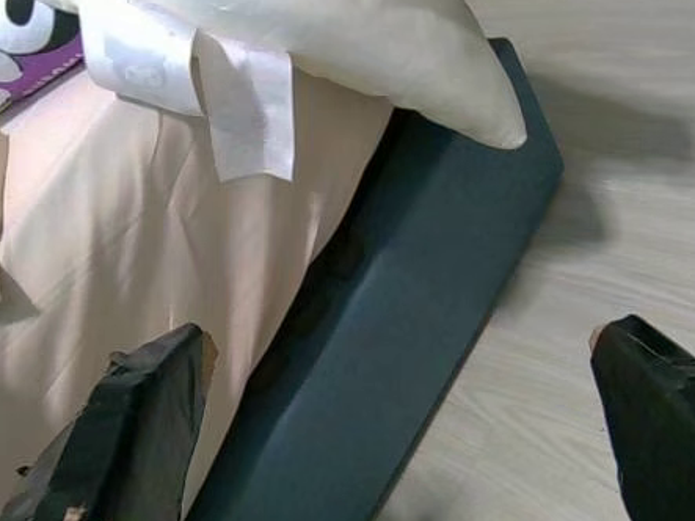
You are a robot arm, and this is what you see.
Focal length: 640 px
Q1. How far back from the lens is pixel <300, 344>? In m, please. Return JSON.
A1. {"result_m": 0.497}

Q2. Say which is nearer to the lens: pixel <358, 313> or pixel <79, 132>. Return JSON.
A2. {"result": "pixel <79, 132>"}

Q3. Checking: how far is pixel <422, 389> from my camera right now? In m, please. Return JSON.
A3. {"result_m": 0.629}

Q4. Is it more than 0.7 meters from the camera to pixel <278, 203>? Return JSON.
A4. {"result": false}

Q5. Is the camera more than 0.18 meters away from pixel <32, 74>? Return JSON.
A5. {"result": true}

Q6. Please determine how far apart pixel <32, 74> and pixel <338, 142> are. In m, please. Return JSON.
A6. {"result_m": 0.199}

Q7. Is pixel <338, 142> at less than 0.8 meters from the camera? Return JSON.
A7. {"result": true}

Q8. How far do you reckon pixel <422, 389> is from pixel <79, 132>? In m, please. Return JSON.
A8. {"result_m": 0.407}

